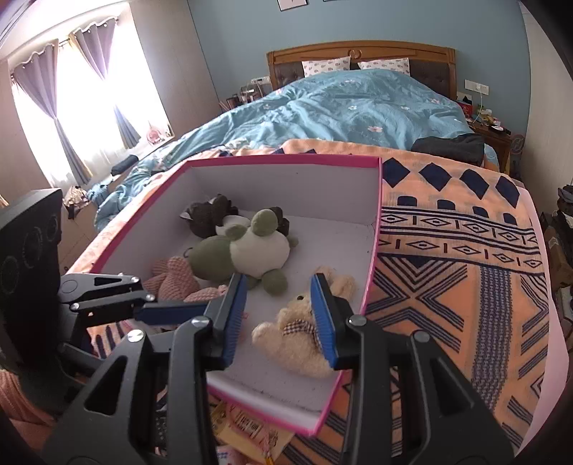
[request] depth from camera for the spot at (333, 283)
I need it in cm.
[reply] 21.5 cm
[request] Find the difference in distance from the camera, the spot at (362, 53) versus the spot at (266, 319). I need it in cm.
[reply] 109.8 cm
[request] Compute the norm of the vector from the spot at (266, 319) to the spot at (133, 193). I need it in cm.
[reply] 95.2 cm
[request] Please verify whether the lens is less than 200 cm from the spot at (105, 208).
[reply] yes
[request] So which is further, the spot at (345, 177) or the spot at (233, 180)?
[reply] the spot at (233, 180)
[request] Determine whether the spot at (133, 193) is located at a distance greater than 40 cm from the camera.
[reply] yes
